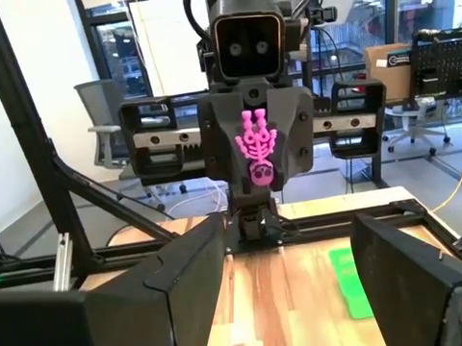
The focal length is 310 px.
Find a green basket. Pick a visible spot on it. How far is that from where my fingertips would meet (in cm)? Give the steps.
Where the fingertips would meet: pixel (293, 225), depth ≈ 10.9 cm
Green basket: pixel (341, 256), depth ≈ 55.6 cm
Ahead = object depth − fingertip depth = 55.6 − 10.9 = 44.7 cm
Right of the fingertips ≈ 12.9 cm
Down from the fingertips ≈ 13.1 cm
Total distance = √(ahead² + right² + down²) = √(44.7² + 12.9² + 13.1²) = 48.3 cm
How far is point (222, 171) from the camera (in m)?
0.21
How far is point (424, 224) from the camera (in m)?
0.66
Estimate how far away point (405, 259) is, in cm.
7.2
